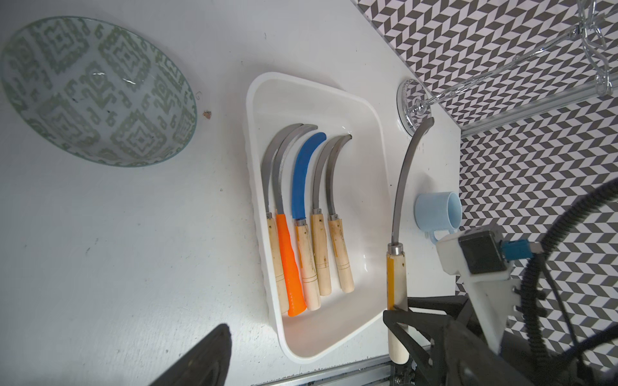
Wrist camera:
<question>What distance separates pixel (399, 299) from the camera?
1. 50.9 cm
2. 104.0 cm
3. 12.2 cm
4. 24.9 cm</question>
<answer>4</answer>
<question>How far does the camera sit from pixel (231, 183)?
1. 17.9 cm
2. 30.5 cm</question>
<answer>2</answer>
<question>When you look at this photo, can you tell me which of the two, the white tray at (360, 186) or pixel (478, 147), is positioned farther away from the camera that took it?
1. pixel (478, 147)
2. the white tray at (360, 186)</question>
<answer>1</answer>
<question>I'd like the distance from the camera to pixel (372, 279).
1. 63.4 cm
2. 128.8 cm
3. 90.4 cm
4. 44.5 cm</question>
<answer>4</answer>
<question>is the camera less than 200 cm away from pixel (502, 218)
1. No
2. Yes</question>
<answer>2</answer>
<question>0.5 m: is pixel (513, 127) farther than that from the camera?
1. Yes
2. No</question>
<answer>1</answer>
